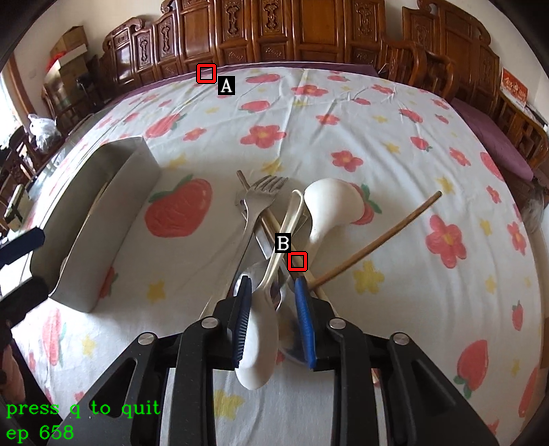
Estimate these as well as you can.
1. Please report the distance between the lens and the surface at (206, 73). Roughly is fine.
84 centimetres
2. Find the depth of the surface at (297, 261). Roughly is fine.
15 centimetres
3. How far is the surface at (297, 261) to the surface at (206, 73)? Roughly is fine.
115 centimetres
